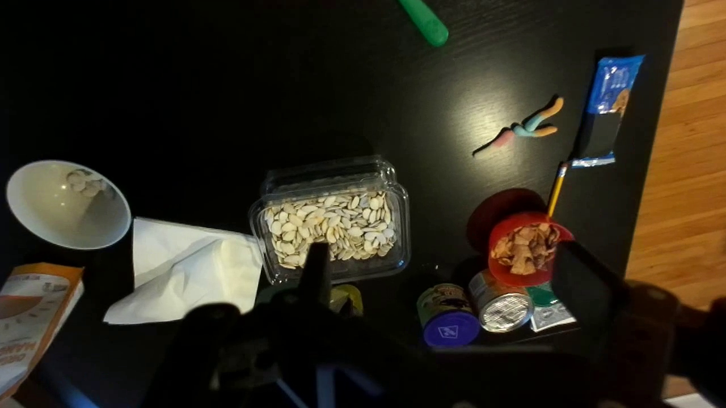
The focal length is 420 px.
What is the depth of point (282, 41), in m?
0.430
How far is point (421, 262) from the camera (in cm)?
62.7
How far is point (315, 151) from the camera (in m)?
0.505
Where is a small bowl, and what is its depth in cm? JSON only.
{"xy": [79, 221], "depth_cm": 48.1}
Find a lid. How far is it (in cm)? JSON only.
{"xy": [452, 329], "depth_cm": 61.6}
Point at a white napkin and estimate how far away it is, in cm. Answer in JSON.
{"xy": [197, 264], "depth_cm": 55.3}
